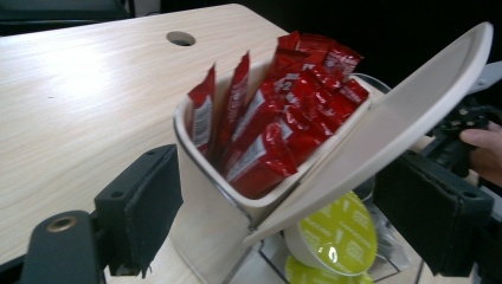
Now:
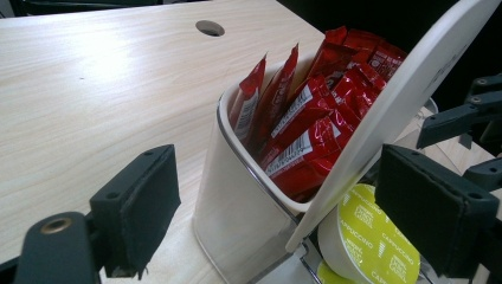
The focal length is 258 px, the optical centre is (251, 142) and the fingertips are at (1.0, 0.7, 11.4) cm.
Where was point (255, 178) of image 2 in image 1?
[214, 183]
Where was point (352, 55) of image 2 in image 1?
[305, 57]
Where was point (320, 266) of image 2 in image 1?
[288, 259]
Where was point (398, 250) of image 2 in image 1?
[355, 235]
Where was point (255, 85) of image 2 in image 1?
[205, 94]
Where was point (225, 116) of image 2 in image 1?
[181, 125]
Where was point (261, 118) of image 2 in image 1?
[221, 123]
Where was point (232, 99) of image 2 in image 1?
[187, 108]
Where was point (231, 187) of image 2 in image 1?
[196, 193]
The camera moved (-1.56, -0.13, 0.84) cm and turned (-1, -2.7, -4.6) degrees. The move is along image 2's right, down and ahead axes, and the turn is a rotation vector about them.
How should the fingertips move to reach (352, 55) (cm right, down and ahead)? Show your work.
Same point in image 1: (305, 57)
Lens distortion: small
With the camera's turn undone = (305, 57) rotated by (1, 2.7, 4.6) degrees = (325, 56)
Shift in x = 325 - 352 = -27 px
Pixels from centre = 325 - 251 = 74 px
Depth = (focal length * move right - pixels from centre * move ahead) / shift = (258 * (-1.56) - 74 * 0.84) / (-27) = (-402.48 - 62.16) / (-27) = -464.64 / (-27) = 17.2 cm
Right of the camera = (x - centre x) * depth / focal length = (352 - 251) * 17.2 / 258 = 6.7 cm
Down from the camera = (y - centre y) * depth / focal length = (55 - 142) * 17.2 / 258 = -5.8 cm
Offset = (right, down, depth) - fingertips = (6.7, -5.8, 17.2) - (1.0, 0.7, 11.4) = (5.7, -6.5, 5.8) cm
Between the fingers? no
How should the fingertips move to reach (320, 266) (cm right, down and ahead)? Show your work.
Same point in image 1: (288, 259)
Lens distortion: small
With the camera's turn undone = (288, 259) rotated by (1, 2.7, 4.6) degrees = (291, 257)
Shift in x = 291 - 320 = -29 px
Pixels from centre = 291 - 251 = 40 px
Depth = (focal length * move right - pixels from centre * move ahead) / shift = (258 * (-1.56) - 40 * 0.84) / (-29) = (-402.48 - 33.6) / (-29) = -436.08 / (-29) = 15.0 cm
Right of the camera = (x - centre x) * depth / focal length = (320 - 251) * 15.0 / 258 = 4.0 cm
Down from the camera = (y - centre y) * depth / focal length = (266 - 142) * 15.0 / 258 = 7.2 cm
Offset = (right, down, depth) - fingertips = (4.0, 7.2, 15.0) - (1.0, 0.7, 11.4) = (3.0, 6.5, 3.6) cm
Between the fingers? no
